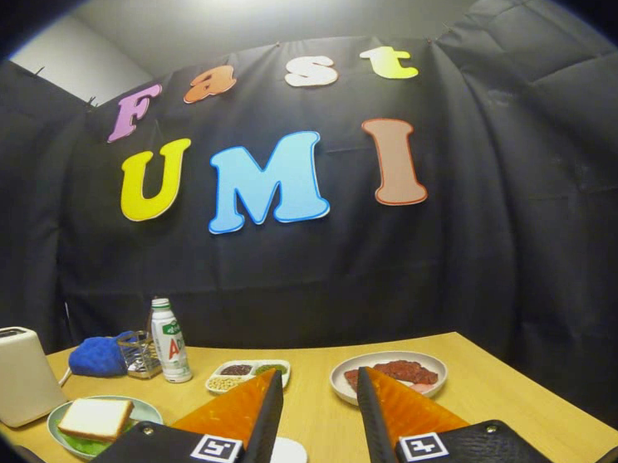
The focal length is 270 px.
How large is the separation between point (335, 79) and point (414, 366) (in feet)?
3.197

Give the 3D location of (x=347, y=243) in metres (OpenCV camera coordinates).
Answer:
(0.100, 0.035, 0.698)

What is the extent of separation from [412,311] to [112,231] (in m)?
1.042

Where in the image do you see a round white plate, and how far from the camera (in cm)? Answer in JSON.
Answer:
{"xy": [388, 359], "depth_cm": 44.9}

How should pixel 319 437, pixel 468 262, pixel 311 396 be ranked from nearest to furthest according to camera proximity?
pixel 319 437 < pixel 311 396 < pixel 468 262

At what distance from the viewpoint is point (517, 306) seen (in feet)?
1.905

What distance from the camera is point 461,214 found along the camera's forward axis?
0.660 metres

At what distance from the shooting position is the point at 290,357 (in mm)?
574

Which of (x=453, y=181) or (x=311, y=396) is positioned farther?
(x=453, y=181)

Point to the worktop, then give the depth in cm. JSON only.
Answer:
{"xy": [515, 402], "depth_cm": 21.1}

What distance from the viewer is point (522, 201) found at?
59.2cm

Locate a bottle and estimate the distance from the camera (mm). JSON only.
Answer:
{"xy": [170, 341], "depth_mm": 443}

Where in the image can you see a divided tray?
(246, 375)

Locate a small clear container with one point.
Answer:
(139,354)

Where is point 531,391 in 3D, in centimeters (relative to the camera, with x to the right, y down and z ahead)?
(32.3, 25.2, 22.1)

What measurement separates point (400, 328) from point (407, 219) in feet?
1.109

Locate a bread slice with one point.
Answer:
(96, 418)

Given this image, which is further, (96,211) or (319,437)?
(96,211)

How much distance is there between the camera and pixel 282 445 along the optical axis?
22.7 centimetres

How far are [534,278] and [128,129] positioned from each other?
5.192 ft

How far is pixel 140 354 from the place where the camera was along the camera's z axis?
45.6cm

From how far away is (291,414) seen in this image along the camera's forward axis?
12.52 inches

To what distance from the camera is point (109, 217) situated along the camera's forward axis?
0.820 meters
